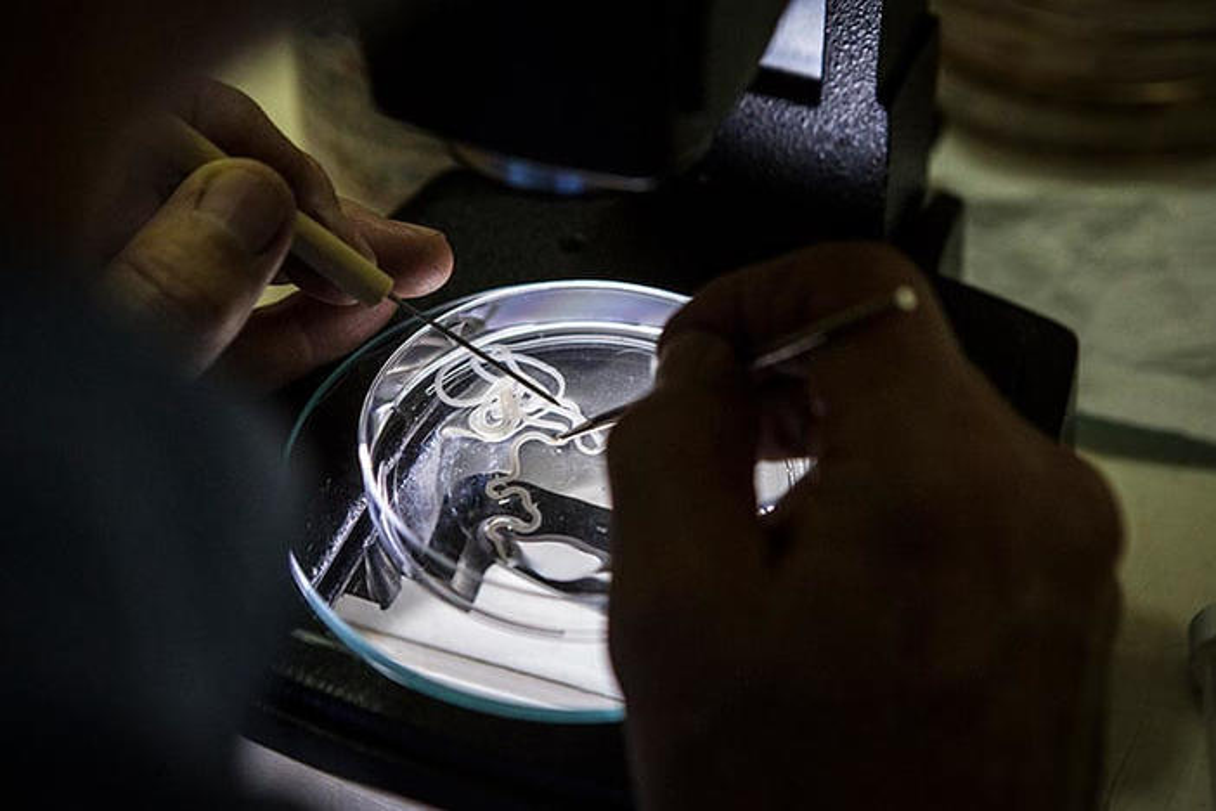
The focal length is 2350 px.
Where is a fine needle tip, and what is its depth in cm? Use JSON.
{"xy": [475, 349], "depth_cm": 46.2}
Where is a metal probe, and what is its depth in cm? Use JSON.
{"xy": [333, 252], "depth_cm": 43.8}
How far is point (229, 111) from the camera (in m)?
0.45
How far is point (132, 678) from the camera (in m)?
0.36
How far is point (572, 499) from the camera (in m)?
0.45
